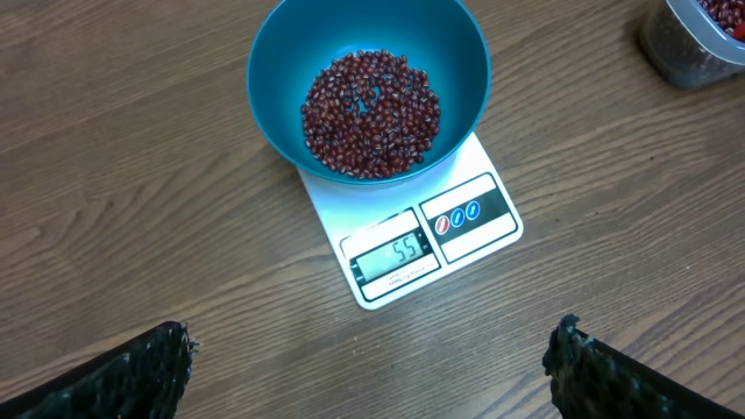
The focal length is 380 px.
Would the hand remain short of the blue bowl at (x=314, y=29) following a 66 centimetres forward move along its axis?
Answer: Nope
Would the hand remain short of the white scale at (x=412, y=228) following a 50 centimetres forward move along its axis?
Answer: Nope
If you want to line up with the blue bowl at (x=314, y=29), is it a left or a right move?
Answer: Left
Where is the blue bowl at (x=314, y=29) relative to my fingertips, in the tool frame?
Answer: Left 4.8 centimetres; up 6.9 centimetres; forward 26.8 centimetres
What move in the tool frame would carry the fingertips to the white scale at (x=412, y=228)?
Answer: Right 3.2 centimetres; down 8.0 centimetres; forward 20.5 centimetres
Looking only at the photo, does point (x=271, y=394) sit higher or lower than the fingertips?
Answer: Lower
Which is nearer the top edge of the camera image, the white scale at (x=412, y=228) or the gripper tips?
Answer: The white scale at (x=412, y=228)
